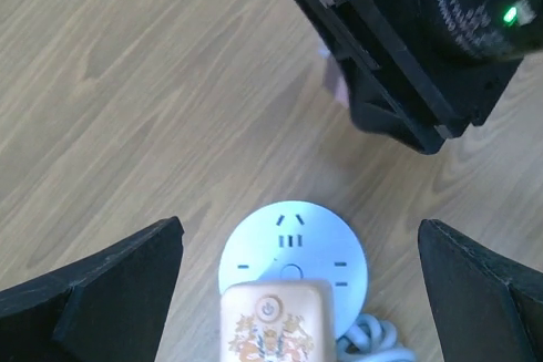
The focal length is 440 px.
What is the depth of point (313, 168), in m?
0.328
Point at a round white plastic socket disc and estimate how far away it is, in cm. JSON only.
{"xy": [287, 239], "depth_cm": 29.1}
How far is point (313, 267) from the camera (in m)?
0.285
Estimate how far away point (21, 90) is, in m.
0.357
